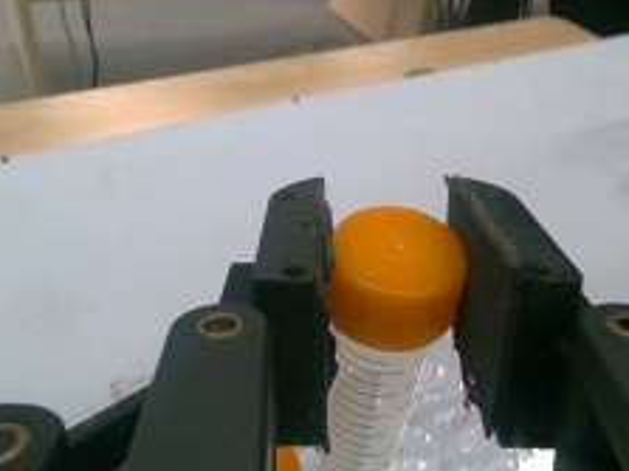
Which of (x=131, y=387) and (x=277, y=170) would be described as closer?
(x=131, y=387)

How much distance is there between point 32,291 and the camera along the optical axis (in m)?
0.29

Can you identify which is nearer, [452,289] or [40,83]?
[452,289]

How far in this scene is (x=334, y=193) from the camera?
37.2 centimetres

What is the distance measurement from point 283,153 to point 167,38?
1880 millimetres

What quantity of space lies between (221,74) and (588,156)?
0.30m

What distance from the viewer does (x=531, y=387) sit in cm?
8.1

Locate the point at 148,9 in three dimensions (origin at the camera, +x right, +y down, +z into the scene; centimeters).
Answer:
(-62.0, -84.2, 227.0)

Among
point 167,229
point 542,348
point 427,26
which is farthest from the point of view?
point 427,26

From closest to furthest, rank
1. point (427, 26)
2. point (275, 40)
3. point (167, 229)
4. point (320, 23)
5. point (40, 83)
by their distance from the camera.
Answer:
point (167, 229)
point (40, 83)
point (427, 26)
point (275, 40)
point (320, 23)

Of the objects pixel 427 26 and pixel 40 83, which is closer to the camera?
pixel 40 83

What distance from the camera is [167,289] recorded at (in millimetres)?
303

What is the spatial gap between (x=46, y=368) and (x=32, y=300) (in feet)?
0.14

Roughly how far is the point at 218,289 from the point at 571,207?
227mm

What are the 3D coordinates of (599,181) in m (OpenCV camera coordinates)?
(0.191, -0.036, 0.407)

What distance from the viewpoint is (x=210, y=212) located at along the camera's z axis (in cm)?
34.8

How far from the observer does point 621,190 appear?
0.40 meters

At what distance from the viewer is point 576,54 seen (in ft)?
1.86

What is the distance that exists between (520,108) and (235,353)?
1.496 ft

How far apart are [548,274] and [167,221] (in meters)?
0.28

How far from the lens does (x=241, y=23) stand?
7.354 feet

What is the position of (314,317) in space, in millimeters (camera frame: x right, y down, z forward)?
(0, 10, 79)

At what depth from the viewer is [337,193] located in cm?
37.2
